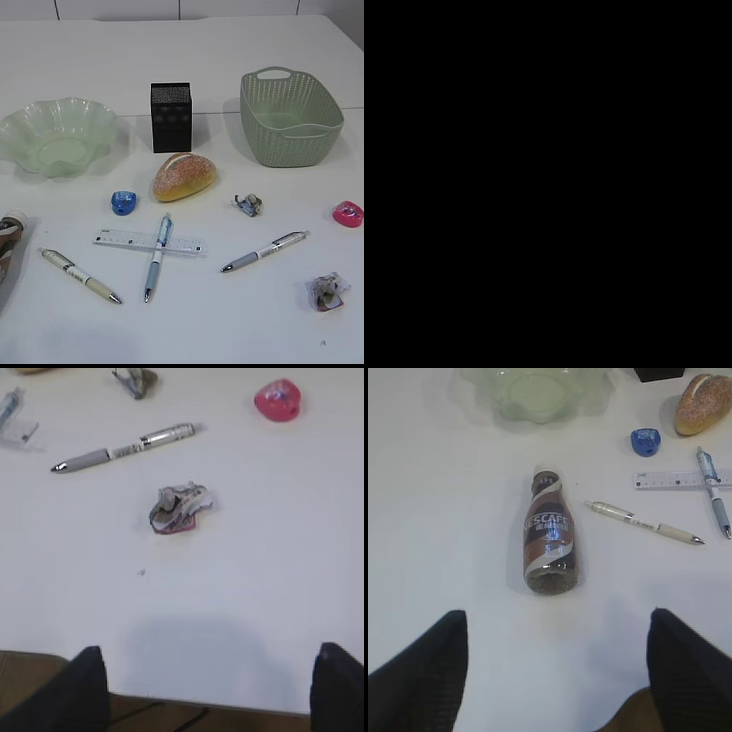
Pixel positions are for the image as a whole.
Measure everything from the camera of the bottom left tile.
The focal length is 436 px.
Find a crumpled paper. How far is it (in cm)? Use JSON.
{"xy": [177, 509], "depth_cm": 35.4}
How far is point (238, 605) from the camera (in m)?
0.34
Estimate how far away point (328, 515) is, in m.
0.36
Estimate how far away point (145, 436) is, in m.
0.41
